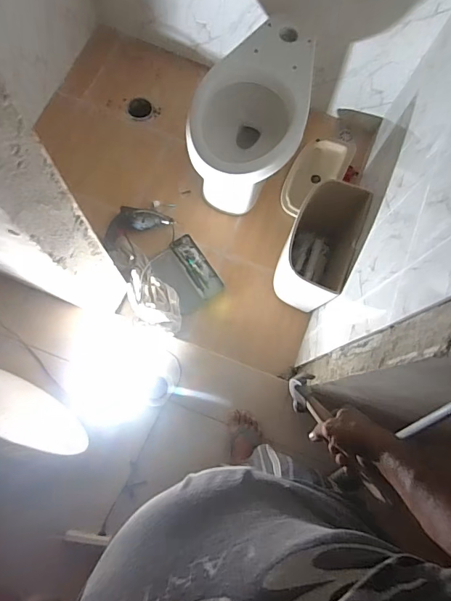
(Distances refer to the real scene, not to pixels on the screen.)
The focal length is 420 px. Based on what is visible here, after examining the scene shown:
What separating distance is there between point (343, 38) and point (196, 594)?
1.781 meters

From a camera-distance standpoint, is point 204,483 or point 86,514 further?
point 86,514

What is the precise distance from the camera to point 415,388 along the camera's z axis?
0.934 metres

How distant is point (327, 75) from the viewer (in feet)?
5.527

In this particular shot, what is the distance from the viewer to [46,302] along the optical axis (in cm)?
145.9

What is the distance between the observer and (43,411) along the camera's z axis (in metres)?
1.257

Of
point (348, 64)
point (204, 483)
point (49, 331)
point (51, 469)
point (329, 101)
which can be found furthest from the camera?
point (329, 101)

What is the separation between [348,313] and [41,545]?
3.660 feet

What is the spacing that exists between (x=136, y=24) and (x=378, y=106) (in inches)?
43.30

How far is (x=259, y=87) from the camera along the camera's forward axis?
1.398 m

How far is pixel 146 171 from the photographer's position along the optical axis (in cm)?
170.3

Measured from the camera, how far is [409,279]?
29.93 inches

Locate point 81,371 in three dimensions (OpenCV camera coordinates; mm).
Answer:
(-513, 253, 1489)

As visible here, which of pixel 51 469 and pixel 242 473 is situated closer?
pixel 242 473

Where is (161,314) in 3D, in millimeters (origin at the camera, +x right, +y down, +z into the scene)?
(-232, 51, 1512)

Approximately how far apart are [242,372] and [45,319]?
714 millimetres

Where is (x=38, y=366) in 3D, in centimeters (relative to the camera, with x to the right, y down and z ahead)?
(-65.5, 23.2, 146.1)

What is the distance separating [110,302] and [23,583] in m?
0.876

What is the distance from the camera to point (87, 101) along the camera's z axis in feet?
5.709

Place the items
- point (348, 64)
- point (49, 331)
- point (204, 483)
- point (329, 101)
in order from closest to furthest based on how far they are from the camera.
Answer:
1. point (204, 483)
2. point (49, 331)
3. point (348, 64)
4. point (329, 101)

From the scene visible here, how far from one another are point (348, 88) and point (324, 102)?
12.1cm

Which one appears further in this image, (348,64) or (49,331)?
(348,64)

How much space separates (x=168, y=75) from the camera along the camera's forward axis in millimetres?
1767
